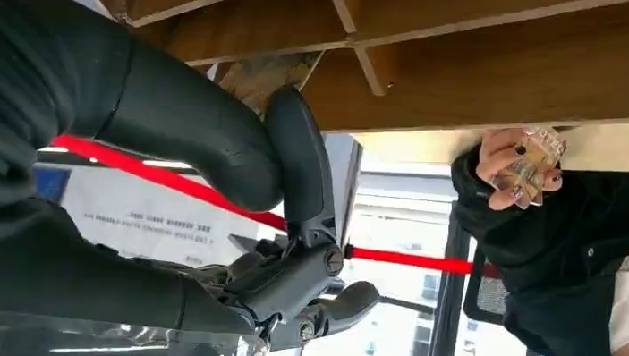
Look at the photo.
Query: What is the depth value of point 624,186?
A) 119.6 centimetres B) 66.0 centimetres
Result: B
Query: Give the 3D distance separating point 571,315 and point 538,254.
A) 15.0 centimetres B) 3.5 centimetres C) 7.2 centimetres D) 31.3 centimetres
Result: A
Query: How far does the camera sit from point 571,315?
A) 71.2 centimetres B) 135.3 centimetres C) 19.7 centimetres D) 37.4 centimetres
Result: A
Query: which is nearer, point 538,254 or point 362,35
A) point 538,254 B) point 362,35
Result: B
Query: I'd like to know the distance between point 624,186 and point 582,209.
A) 7.8 centimetres B) 25.5 centimetres C) 14.1 centimetres
Result: A
Query: How far off is point 609,202 from point 612,343?
A) 26.1 centimetres B) 5.6 centimetres C) 12.1 centimetres
Result: A
Query: Tell me the distance from the viewpoint to point 582,209.
A) 20.7 centimetres B) 66.1 centimetres C) 118.1 centimetres D) 36.9 centimetres
Result: B
Query: What depth would a depth sensor at the camera report for point 609,202?
A) 121.8 centimetres B) 227.5 centimetres C) 65.2 centimetres D) 425.0 centimetres
Result: C
